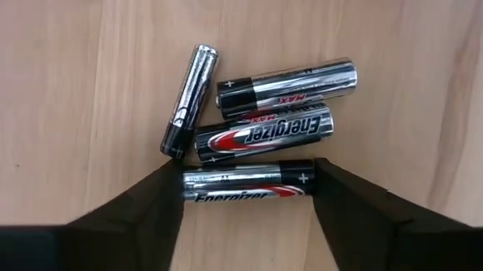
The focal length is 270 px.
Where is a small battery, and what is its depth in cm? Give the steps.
Pixel: (177, 136)
Opposite edges: (171, 156), (208, 45)
Size in pixels = sqrt((208 - 171)^2 + (156 - 45)^2) = 117 px
Real size ≈ 4.1 cm
Distance from the camera = focal length * real size / size in pixels = 270 * 4.1 / 117 = 9.5 cm
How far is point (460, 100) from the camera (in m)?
0.098
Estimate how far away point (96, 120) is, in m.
0.103
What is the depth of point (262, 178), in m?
0.091
